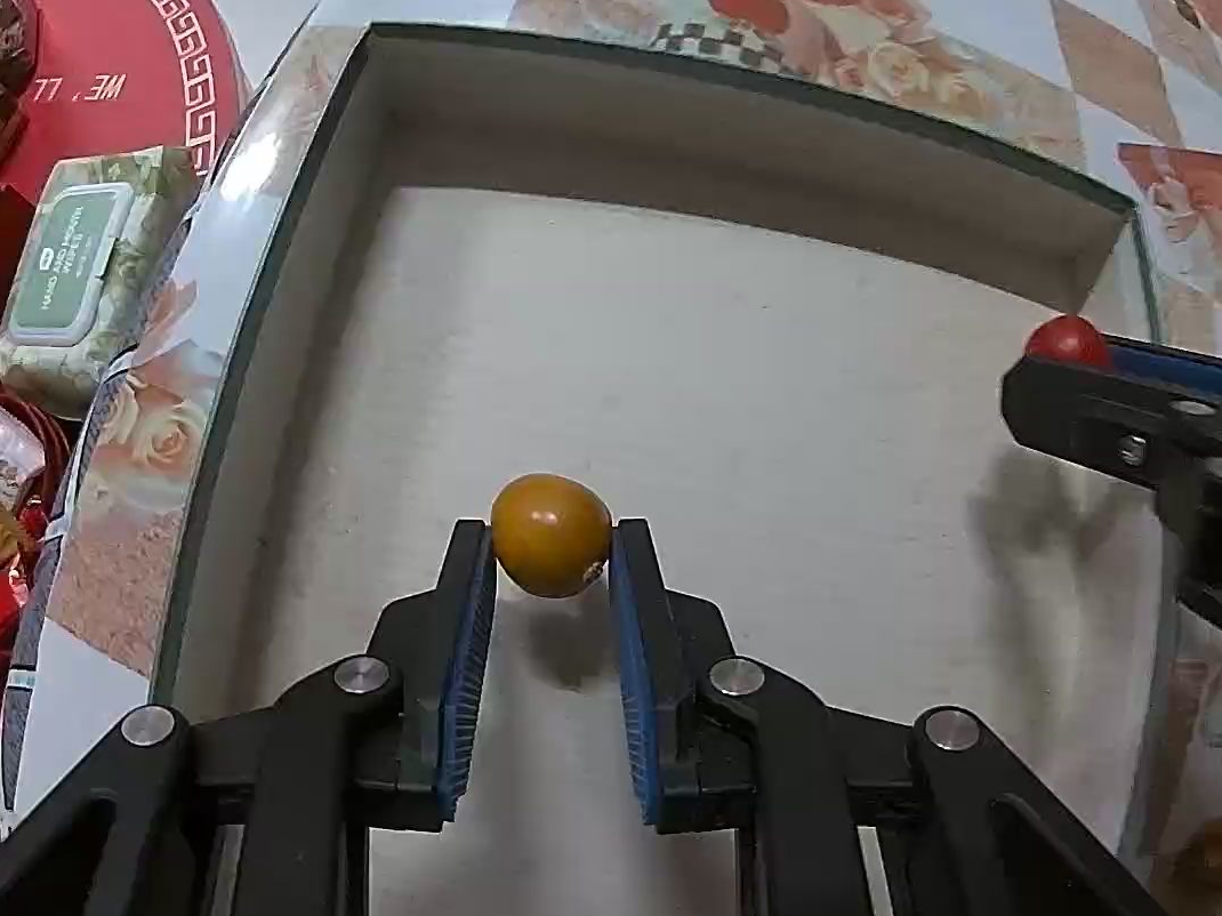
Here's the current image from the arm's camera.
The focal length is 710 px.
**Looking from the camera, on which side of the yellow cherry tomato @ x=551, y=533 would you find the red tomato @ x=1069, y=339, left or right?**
Right.

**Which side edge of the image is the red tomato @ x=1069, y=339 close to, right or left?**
Right.

